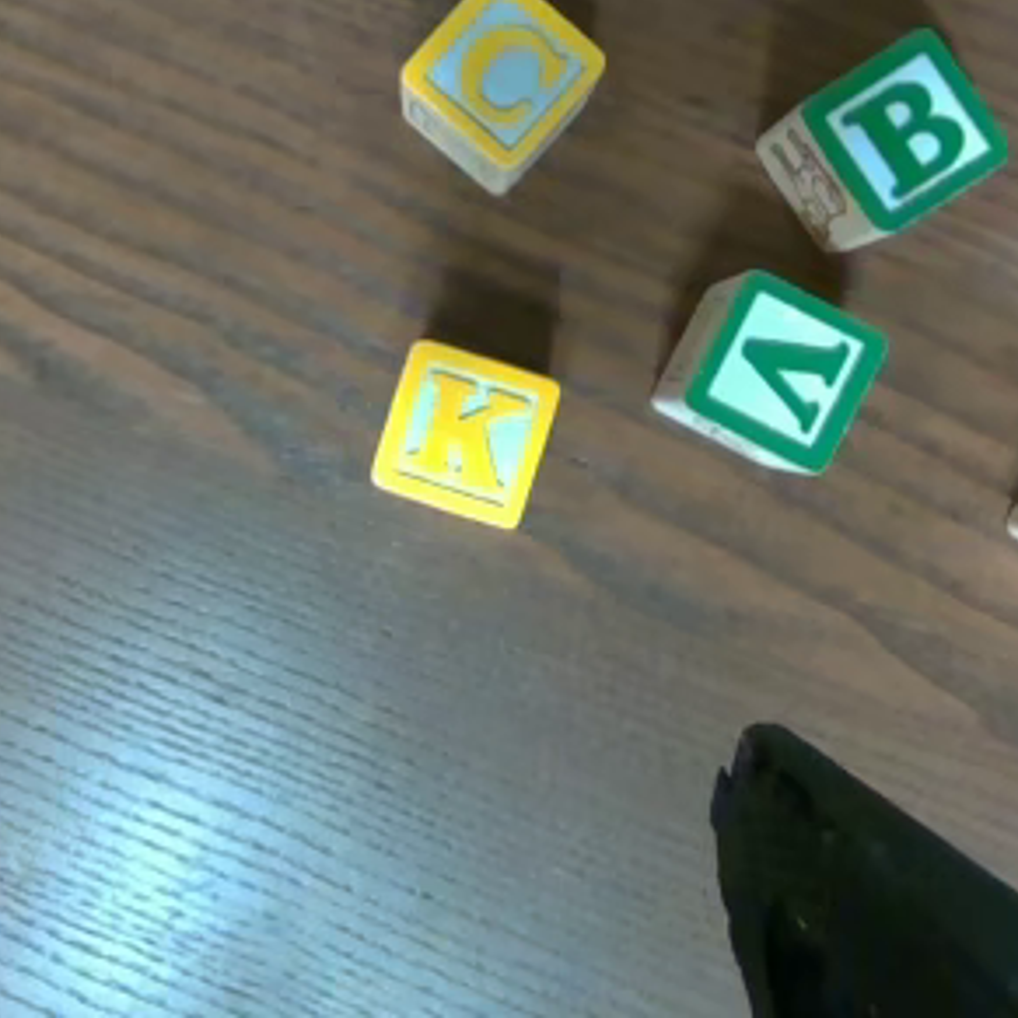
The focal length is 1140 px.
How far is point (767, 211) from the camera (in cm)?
24.6
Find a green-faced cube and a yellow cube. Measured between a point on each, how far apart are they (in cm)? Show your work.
Green-faced cube: pixel (890, 141), depth ~ 21.5 cm
Yellow cube: pixel (470, 411), depth ~ 21.9 cm
Gap in the image plane ~ 9.5 cm
Depth gap = 21.9 - 21.5 = 0.4 cm
Straight-line distance = sqrt(gap in the image plane**2 + depth gap**2) = sqrt(9.5**2 + 0.4**2) = 9.5 cm
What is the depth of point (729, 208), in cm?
24.7
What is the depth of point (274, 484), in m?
0.253
